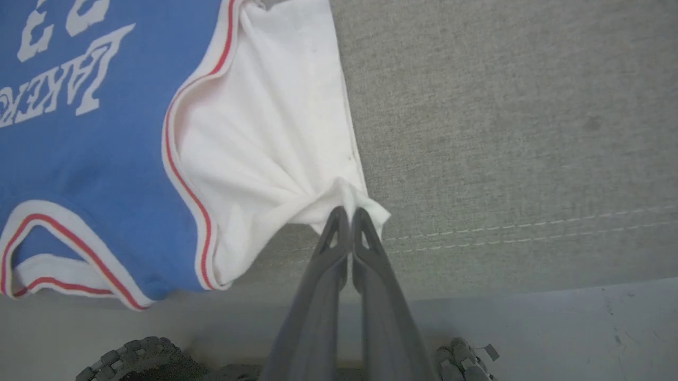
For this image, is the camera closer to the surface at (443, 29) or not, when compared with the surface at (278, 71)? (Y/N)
Y

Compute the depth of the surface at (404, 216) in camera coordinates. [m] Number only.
0.138

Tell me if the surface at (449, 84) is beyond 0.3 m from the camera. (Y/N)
N

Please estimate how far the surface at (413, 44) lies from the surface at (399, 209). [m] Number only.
0.080

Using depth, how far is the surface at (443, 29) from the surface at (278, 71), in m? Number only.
0.082

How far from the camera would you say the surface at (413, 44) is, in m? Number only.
0.119

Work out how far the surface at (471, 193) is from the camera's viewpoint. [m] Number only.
0.130

